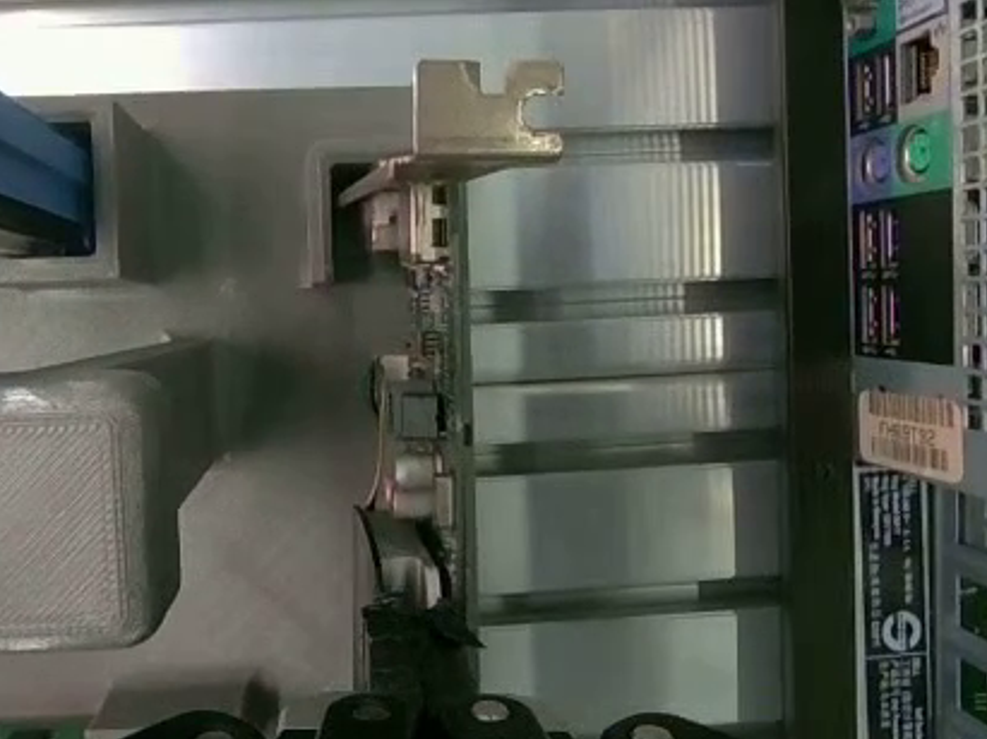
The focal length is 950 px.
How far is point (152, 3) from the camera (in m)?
0.239
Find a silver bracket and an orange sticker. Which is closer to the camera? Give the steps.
Silver bracket: pixel (483, 113), depth ≈ 11.7 cm
Orange sticker: pixel (913, 440), depth ≈ 20.9 cm
Compare the depths: 11.7 < 20.9
Closer to the camera: silver bracket
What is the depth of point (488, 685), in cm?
24.8
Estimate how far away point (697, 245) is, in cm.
24.5
